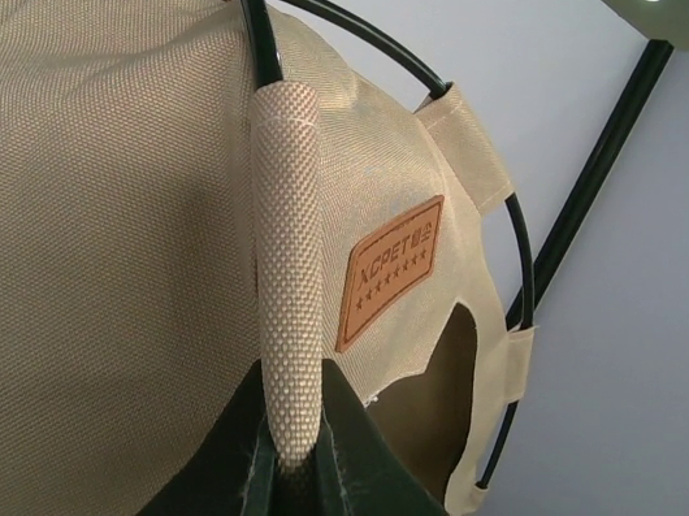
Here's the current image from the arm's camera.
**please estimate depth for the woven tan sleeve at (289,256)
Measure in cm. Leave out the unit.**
7.3

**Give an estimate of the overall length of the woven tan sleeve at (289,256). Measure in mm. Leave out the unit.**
55

